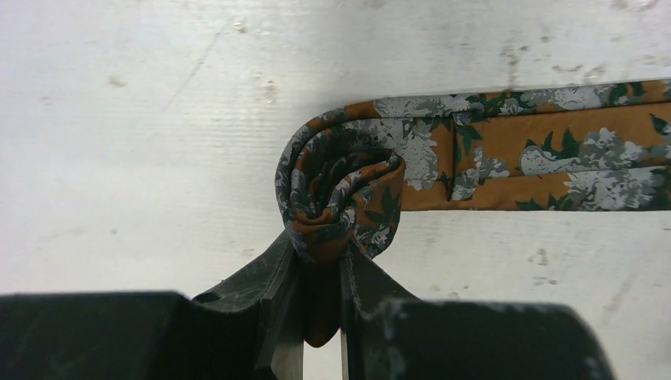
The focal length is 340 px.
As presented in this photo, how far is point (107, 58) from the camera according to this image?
16.8cm

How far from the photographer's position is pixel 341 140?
0.16 metres

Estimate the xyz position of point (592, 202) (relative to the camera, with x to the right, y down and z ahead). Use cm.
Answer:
(14.1, 0.4, 18.5)

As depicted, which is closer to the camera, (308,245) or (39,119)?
(308,245)

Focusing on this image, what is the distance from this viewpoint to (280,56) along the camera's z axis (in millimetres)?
164

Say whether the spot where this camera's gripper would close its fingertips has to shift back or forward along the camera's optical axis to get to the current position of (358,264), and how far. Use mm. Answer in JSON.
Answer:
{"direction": "back", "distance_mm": 52}

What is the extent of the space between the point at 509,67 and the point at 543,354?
166mm

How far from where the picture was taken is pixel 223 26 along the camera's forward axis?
15.9 cm

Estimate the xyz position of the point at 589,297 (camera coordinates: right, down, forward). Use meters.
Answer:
(0.175, 0.070, 0.231)

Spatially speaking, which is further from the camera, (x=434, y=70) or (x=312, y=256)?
(x=434, y=70)

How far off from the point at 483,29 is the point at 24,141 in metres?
0.25

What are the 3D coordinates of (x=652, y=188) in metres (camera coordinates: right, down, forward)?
(0.169, -0.003, 0.179)

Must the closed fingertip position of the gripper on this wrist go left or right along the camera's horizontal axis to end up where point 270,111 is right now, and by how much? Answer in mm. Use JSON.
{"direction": "left", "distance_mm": 28}

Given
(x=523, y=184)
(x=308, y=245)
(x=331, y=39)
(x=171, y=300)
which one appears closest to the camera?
(x=171, y=300)

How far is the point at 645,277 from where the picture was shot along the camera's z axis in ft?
0.73

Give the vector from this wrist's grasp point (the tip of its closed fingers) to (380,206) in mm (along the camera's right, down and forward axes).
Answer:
(26, -12, 2)

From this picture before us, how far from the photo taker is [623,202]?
183 mm

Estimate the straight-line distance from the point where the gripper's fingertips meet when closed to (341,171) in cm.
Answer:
3.0

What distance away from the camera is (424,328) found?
0.103ft

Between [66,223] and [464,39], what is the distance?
0.26 m

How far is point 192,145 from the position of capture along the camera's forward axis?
18.8 centimetres

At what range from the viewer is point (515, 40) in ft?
0.52

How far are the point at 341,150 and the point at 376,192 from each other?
0.03 meters

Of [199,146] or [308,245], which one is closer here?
[308,245]

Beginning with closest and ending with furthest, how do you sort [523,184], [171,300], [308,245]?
1. [171,300]
2. [308,245]
3. [523,184]

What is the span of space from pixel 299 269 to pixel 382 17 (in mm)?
119

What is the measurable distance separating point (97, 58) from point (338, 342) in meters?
0.24
